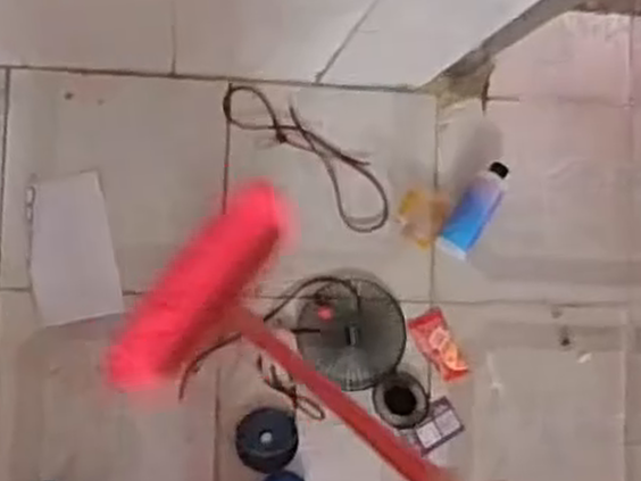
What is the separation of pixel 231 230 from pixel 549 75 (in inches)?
19.87

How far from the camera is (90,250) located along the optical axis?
1203mm

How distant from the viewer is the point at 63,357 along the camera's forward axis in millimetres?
1187

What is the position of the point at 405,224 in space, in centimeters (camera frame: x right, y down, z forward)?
(11.9, -2.2, 127.1)

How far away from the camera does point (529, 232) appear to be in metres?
1.291

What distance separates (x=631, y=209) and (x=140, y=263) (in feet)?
2.374

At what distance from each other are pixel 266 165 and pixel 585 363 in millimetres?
546

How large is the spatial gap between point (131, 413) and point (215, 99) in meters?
0.440

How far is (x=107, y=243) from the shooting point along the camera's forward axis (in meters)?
1.208

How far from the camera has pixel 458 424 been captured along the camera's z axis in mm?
1275

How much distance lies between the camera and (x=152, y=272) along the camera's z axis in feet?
4.012

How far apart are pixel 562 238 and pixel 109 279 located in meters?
0.642

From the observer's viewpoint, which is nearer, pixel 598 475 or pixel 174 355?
pixel 174 355

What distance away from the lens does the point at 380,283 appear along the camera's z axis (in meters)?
1.268

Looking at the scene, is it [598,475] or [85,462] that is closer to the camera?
[85,462]

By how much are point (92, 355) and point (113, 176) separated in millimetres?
241

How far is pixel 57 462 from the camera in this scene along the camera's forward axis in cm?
118.8

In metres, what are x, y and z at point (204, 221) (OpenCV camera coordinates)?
(-0.161, -0.027, 1.239)

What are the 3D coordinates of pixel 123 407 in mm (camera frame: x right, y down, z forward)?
(-265, 224, 1201)

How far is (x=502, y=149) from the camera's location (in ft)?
4.246
